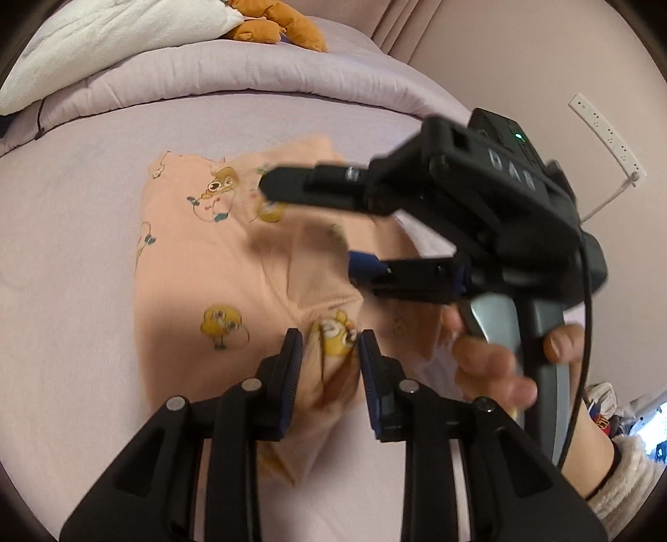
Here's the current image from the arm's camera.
How far is point x=146, y=168 from me, looking through this camera?
1) 34 cm
2) 68 cm
3) 9 cm
4) 17 cm
Answer:
4
How long would a straight line from point x=287, y=101 to point x=251, y=83 be?
1) 6 cm
2) 14 cm
3) 1 cm
4) 3 cm
Answer:
1
How far back from the lens is point x=219, y=214?
1) 33 cm
2) 4 cm
3) 8 cm
4) 16 cm
Answer:
4
Estimate the real-world distance between point x=430, y=242 and point x=219, y=214.
1) 64 cm
2) 35 cm
3) 11 cm
4) 19 cm
Answer:
4
Straight-line distance, point x=213, y=309 to point x=146, y=168?
1) 16 cm
2) 8 cm
Answer:
1
depth of point x=251, y=83
1) 60 cm
2) 28 cm
3) 129 cm
Answer:
2
